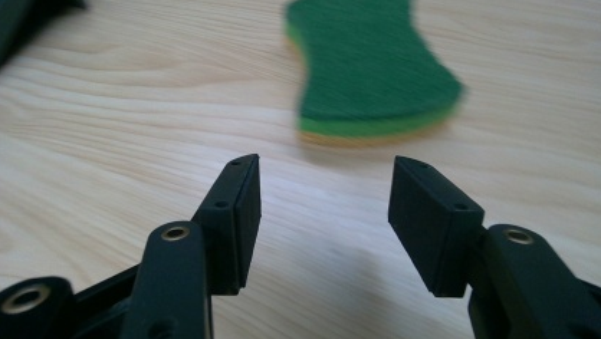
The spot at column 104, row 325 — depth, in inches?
2.3 inches
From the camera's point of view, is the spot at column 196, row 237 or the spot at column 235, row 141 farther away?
The spot at column 235, row 141
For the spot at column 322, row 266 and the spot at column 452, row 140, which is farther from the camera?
The spot at column 452, row 140
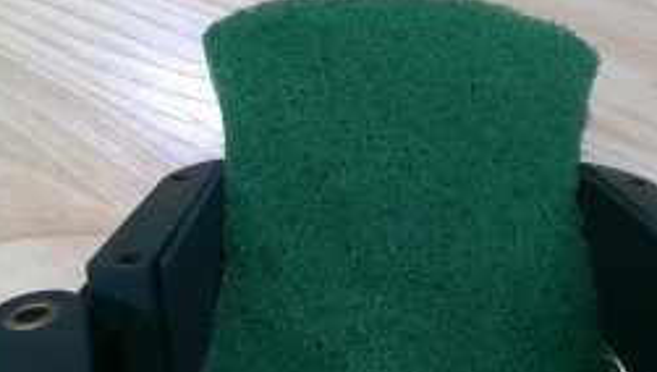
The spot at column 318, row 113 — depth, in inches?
3.5 inches
